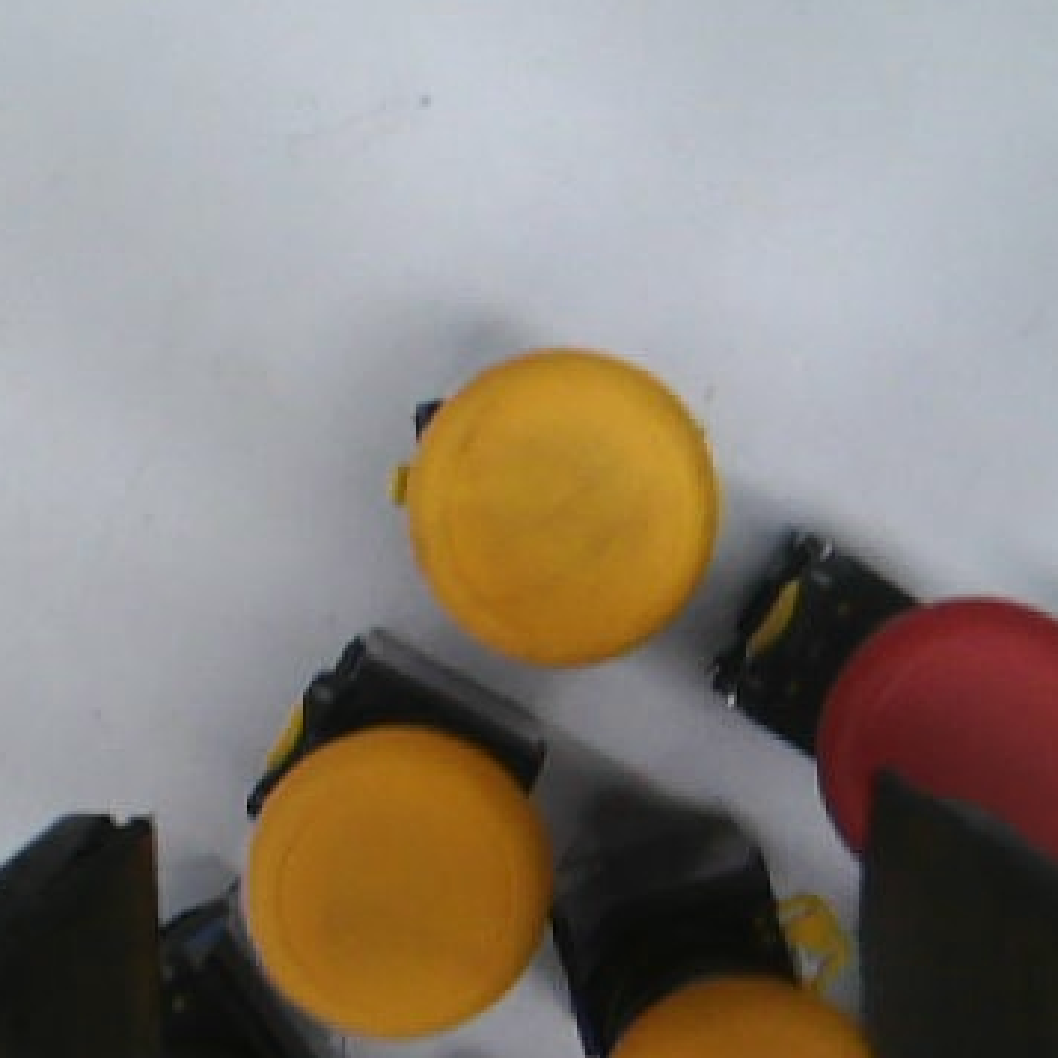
16 millimeters of clearance, enough for the yellow button at 560,485? Return JSON. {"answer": false}
how far is the yellow button at 560,485 from the red button at 976,699 in real life
(Unit: mm) Return JSON. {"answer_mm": 58}
distance camera the red button at 976,699
(Unit: mm) Return JSON. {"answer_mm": 181}
